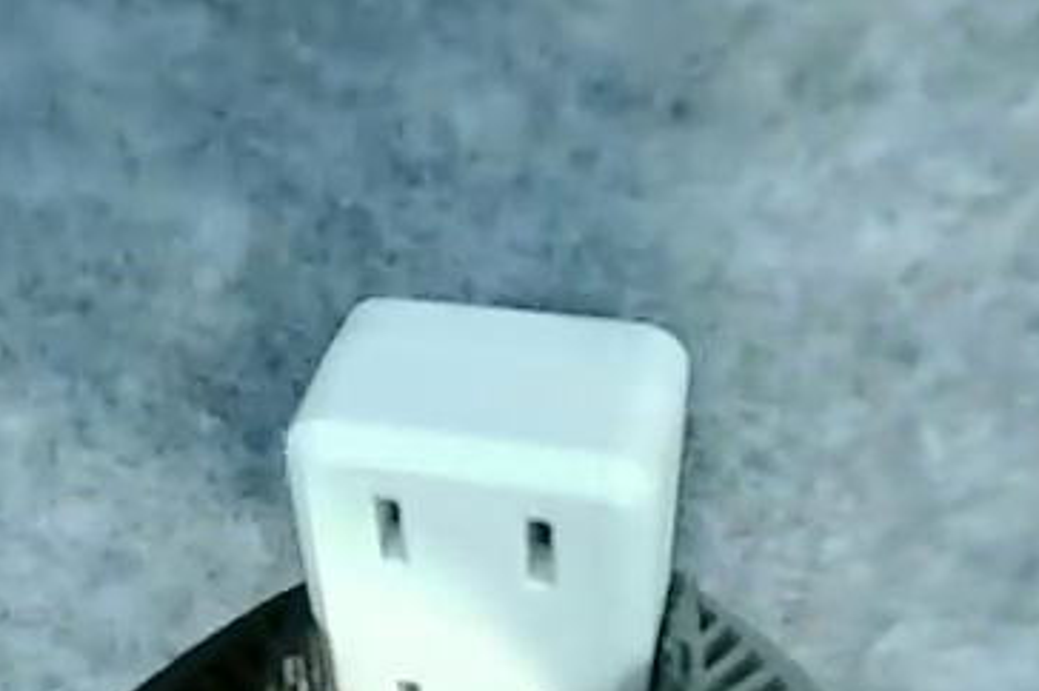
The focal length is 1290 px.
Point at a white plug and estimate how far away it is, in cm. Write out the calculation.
Location: (478, 452)
Endpoints: (304, 547), (667, 583)
Size in pixels = √((667 - 304)² + (583 - 547)²) = 365 px
Physical size ≈ 3.4 cm
Distance = focal length · physical size / size in pixels = 1290 · 3.4 / 365 = 12.0 cm
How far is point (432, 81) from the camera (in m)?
0.117
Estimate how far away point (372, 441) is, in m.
0.116
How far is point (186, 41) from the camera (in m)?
0.118
